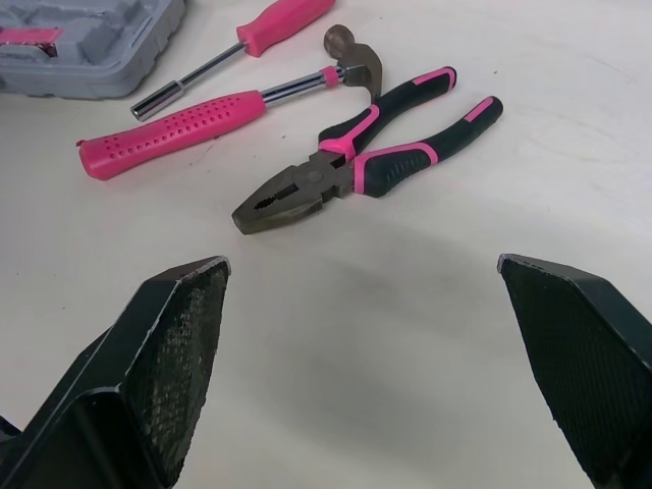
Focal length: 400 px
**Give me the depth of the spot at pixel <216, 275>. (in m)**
0.092

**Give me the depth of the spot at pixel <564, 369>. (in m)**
0.074

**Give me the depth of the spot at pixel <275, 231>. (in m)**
0.183

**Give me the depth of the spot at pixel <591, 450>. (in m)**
0.067

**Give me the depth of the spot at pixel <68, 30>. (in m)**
0.259

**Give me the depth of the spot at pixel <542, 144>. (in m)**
0.202

